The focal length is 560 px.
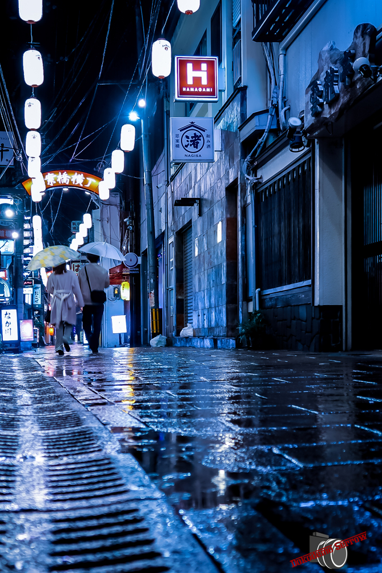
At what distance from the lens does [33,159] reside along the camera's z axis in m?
20.9

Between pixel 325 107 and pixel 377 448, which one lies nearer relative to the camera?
pixel 377 448

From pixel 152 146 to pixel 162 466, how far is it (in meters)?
26.0

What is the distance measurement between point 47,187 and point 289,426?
2291cm

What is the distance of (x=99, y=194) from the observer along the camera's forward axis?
80.9ft

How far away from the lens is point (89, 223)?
99.1 ft

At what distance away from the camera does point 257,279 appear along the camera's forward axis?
13.2 m

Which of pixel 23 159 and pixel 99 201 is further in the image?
pixel 99 201

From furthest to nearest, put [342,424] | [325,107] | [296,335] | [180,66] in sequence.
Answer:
[180,66] → [296,335] → [325,107] → [342,424]

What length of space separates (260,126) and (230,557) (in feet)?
39.5

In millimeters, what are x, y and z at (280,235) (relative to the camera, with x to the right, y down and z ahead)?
(1935, -1103, 12019)

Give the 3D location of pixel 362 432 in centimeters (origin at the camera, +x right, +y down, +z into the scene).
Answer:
(76, 65, 249)

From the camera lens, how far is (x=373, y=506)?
1.42 metres

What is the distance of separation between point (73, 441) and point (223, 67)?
14.4 m

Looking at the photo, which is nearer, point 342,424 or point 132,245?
point 342,424

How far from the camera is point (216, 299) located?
16.1m

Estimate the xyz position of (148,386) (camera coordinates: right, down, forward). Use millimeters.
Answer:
(-367, 865, 4840)

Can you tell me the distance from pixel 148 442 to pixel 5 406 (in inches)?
69.3

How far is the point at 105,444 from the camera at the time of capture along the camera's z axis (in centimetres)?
237

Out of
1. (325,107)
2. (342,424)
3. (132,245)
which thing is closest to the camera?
(342,424)

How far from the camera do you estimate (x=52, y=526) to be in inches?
52.8

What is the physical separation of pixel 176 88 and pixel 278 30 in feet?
11.9

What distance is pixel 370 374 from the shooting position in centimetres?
528
